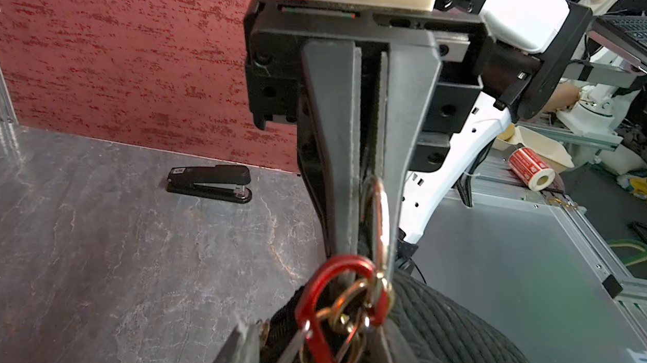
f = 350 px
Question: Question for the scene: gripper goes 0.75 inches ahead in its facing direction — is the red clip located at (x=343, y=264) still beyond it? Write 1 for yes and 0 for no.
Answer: 0

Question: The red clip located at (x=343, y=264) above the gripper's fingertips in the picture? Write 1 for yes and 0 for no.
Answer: 1

